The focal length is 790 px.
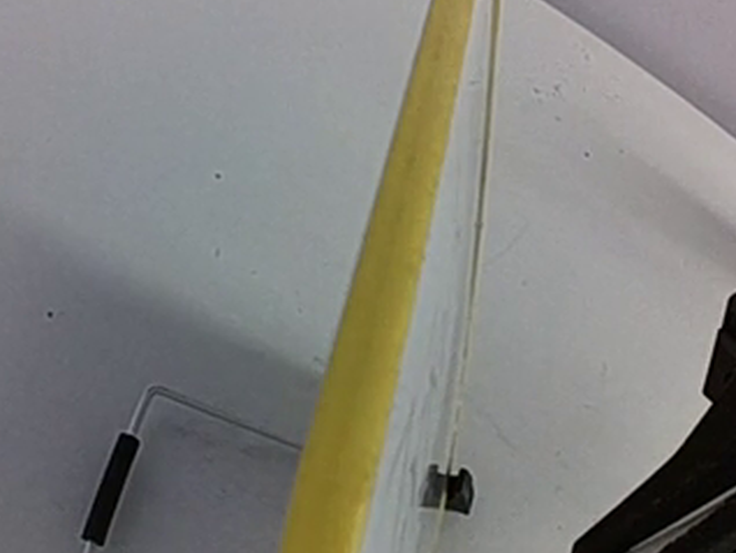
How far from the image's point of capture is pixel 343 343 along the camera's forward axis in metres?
0.062

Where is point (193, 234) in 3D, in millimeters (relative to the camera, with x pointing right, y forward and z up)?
(-100, 444, 24)

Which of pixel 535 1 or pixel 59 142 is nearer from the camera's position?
pixel 59 142

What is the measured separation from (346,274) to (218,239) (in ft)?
0.252

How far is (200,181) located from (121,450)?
0.182 metres

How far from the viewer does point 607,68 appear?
2.334ft

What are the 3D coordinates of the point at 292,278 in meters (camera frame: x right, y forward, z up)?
(-0.043, 0.447, -0.001)

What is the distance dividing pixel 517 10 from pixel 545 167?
0.222 metres

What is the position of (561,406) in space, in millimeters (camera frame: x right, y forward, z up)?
(115, 455, -76)

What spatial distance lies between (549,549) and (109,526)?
0.743 feet

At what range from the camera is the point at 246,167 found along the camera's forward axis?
0.487m

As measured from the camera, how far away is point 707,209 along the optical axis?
0.630 meters

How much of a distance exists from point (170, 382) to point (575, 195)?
339 mm

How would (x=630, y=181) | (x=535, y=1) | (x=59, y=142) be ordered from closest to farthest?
(x=59, y=142) → (x=630, y=181) → (x=535, y=1)

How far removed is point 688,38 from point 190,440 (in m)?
0.627

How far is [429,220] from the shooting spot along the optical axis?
0.071m

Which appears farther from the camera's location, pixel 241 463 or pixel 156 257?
pixel 156 257

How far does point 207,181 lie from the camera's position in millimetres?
470

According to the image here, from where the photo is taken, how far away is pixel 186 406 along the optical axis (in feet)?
1.247

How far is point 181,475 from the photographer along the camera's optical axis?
35.9 centimetres

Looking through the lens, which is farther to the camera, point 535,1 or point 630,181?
point 535,1

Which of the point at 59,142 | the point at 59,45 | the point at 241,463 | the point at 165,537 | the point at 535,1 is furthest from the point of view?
the point at 535,1

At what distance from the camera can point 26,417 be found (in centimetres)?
34.8
